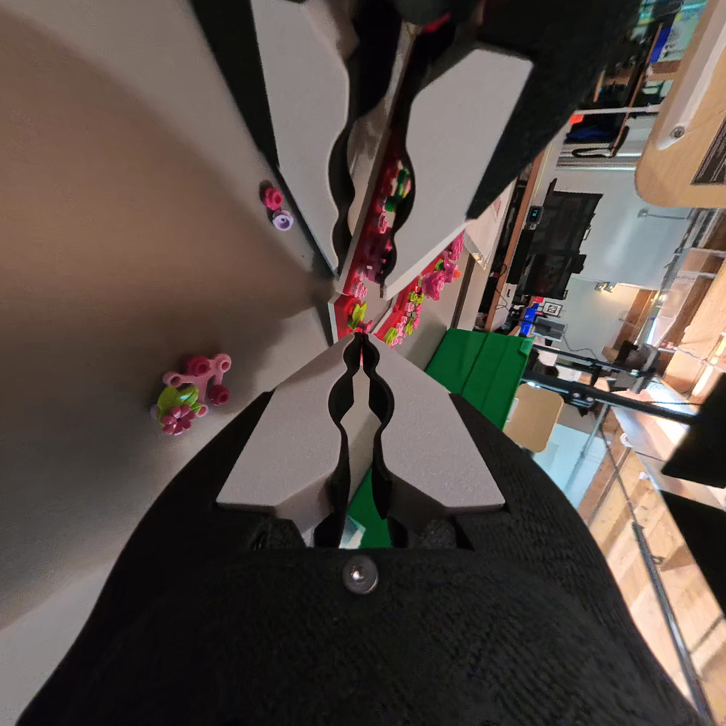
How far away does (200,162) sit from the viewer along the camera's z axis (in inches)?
3.54

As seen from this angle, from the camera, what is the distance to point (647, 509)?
4.70m

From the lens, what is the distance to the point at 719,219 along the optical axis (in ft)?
15.54

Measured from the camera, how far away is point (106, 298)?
81mm

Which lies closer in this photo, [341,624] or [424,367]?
[341,624]

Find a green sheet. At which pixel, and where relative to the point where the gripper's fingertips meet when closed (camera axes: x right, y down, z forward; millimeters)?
(475, 361), offset (135, 12, 210)

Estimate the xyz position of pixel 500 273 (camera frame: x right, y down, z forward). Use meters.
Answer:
(0.668, -0.433, 1.481)

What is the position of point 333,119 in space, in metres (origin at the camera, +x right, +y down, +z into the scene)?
(-0.009, -0.070, 0.087)

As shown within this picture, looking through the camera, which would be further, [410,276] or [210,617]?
[410,276]

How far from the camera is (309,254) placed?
0.14 metres

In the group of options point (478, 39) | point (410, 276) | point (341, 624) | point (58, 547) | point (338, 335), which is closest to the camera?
point (341, 624)

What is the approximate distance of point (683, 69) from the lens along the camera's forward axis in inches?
12.70

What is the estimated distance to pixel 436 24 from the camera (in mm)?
91

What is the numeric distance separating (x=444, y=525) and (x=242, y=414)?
6.1 centimetres

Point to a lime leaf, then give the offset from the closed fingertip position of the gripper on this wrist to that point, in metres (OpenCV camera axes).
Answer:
[358, 312], offset (-0.002, -0.012, -0.002)

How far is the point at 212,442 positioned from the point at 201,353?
4.3 centimetres

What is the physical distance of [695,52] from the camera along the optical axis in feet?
1.02

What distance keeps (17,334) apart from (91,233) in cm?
2.8

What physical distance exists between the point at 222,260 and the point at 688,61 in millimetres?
523
